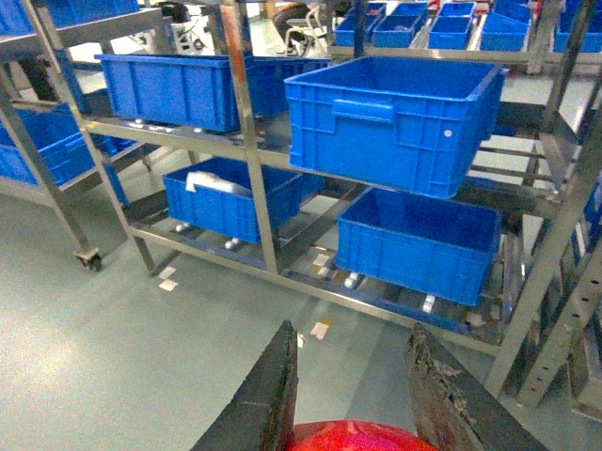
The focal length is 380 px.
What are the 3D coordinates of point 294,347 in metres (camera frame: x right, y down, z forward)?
(-0.003, 0.030, 0.102)

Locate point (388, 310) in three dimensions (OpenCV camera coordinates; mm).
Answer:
(217, 199, 1002)

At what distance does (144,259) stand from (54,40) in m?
0.784

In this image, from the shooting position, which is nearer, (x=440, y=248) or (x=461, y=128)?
(x=461, y=128)

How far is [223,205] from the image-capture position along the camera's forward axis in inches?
49.41

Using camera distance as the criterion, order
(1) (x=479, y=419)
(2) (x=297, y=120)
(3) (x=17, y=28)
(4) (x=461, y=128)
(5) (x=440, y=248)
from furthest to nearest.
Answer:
(3) (x=17, y=28) → (5) (x=440, y=248) → (2) (x=297, y=120) → (4) (x=461, y=128) → (1) (x=479, y=419)

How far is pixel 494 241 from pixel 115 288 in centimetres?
137.7

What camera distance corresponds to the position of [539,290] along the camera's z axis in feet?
2.459

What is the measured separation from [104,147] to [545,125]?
1429mm

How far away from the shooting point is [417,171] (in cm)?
62.2

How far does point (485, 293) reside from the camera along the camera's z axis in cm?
124.9

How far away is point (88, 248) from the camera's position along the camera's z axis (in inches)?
60.99

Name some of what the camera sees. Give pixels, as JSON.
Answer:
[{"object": "glossy red block", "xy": [353, 440]}]

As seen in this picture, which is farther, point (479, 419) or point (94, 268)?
point (94, 268)

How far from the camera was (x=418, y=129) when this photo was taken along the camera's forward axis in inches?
23.13

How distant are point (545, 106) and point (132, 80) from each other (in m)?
1.254

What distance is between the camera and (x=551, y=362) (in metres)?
0.885

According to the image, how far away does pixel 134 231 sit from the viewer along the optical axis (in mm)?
1388
